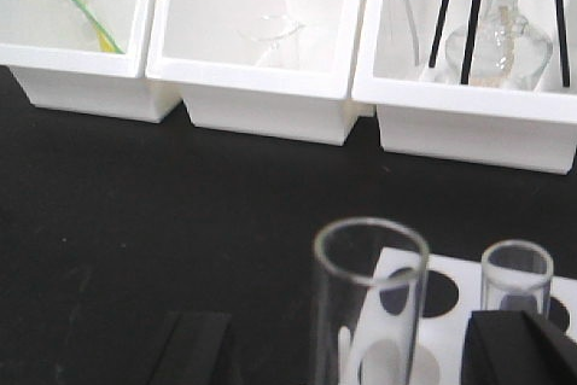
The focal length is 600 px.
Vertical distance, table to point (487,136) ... 3 centimetres.
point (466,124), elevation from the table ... 4 centimetres.
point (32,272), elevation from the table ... 0 centimetres.
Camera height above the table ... 24 centimetres.
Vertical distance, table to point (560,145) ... 3 centimetres.
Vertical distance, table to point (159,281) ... 0 centimetres.
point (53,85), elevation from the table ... 3 centimetres.
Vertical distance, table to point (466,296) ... 10 centimetres.
